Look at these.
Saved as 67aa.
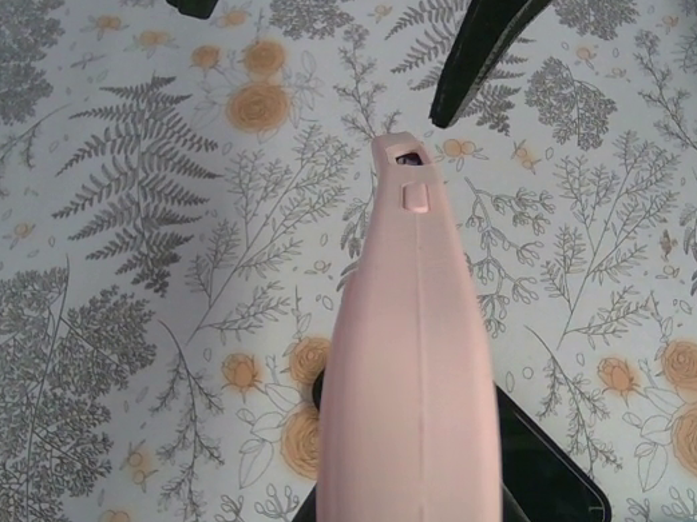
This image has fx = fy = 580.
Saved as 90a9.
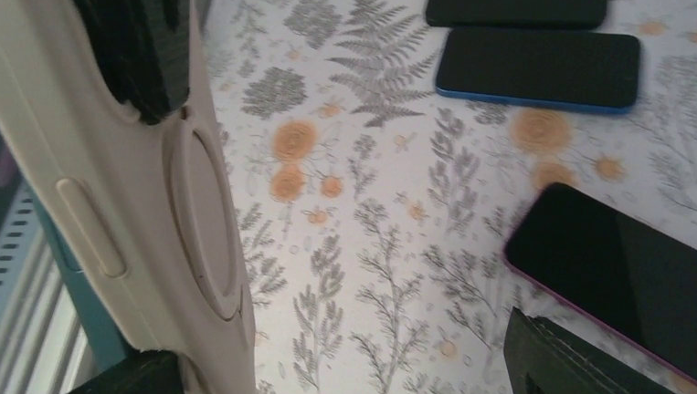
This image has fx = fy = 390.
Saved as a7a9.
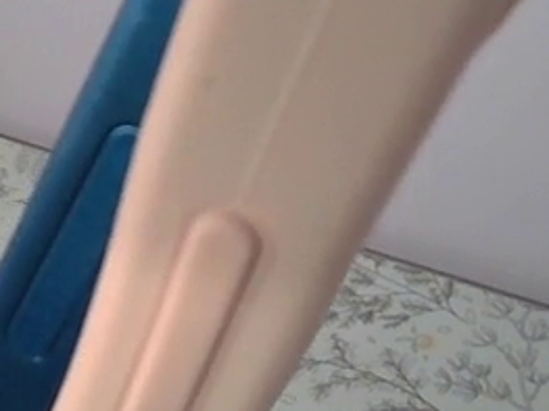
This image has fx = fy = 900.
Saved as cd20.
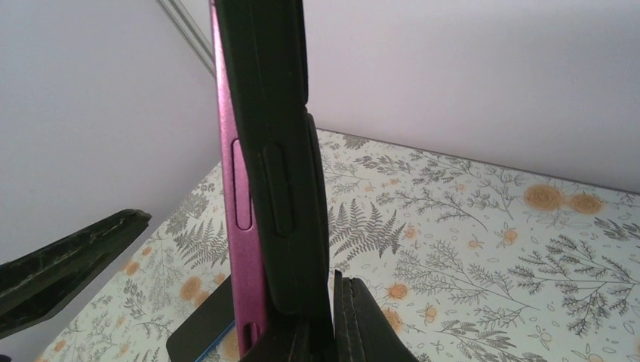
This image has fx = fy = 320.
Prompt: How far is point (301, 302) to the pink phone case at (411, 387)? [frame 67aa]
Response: 26.2 cm.

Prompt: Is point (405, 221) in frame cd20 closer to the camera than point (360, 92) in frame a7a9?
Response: No.

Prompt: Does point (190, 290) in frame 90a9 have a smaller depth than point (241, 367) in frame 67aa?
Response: Yes.

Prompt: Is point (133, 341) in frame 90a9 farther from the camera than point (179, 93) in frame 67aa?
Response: No.

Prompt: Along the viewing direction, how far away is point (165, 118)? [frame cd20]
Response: 68.1 cm.

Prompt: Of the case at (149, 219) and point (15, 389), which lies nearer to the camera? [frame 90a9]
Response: The case at (149, 219).

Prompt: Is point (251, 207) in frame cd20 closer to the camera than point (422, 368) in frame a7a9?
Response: Yes.

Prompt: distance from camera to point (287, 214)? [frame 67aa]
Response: 35.2 cm.

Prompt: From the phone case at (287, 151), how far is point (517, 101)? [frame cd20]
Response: 38.5 cm.

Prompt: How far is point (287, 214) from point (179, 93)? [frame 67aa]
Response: 11.7 cm.

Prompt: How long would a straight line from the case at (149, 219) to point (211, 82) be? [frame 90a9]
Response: 35.7 cm.

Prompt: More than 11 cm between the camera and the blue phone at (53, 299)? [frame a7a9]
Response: No.

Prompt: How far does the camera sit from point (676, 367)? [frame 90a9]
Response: 20.8 cm.

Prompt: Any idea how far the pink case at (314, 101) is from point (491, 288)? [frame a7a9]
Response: 52.4 cm.

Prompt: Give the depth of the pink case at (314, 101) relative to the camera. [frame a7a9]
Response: 4.3 cm.

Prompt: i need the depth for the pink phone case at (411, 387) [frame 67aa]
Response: 7.0 cm.

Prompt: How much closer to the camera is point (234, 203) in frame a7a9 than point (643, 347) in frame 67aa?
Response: 26.0 cm.

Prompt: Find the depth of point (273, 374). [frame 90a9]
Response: 26.5 cm.

